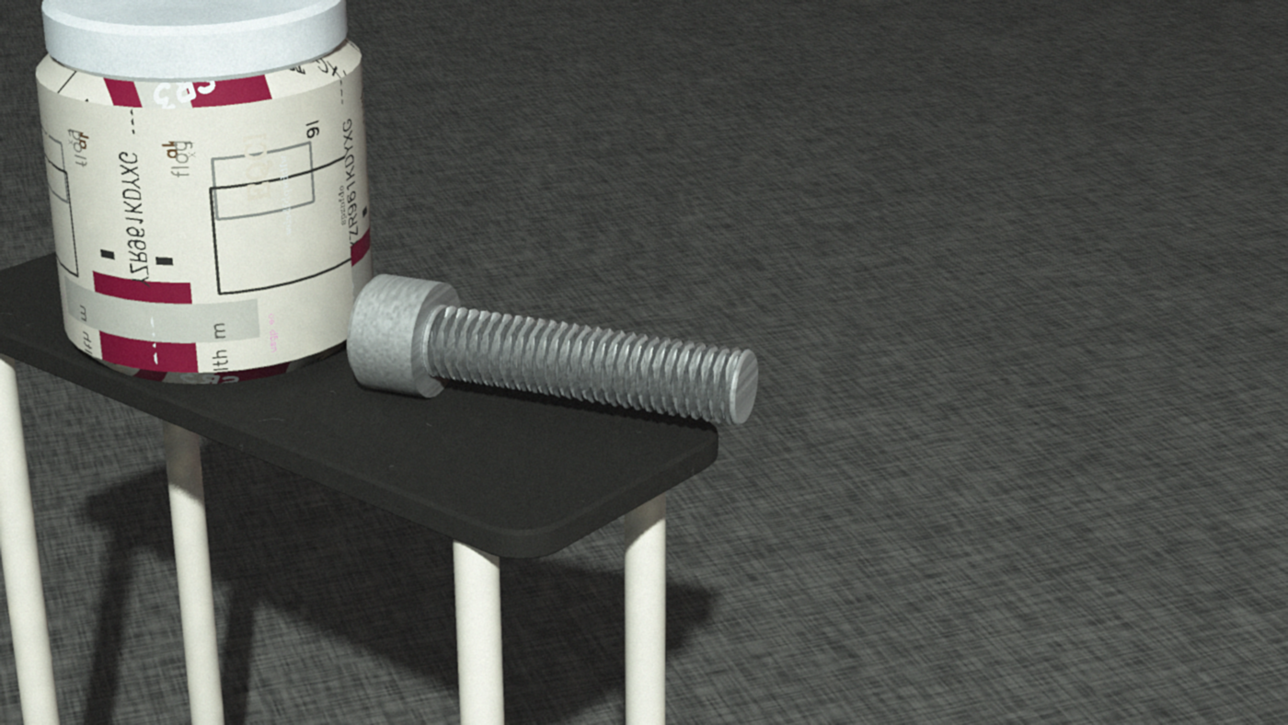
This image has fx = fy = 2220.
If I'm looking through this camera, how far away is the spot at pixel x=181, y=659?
36 in
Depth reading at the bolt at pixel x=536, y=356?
23 in
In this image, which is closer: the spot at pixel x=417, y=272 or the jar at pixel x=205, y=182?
the jar at pixel x=205, y=182
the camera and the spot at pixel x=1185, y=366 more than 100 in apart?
nope
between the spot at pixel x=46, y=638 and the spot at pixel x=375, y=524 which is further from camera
the spot at pixel x=375, y=524
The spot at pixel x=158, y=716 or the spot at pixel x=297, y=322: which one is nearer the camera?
the spot at pixel x=297, y=322
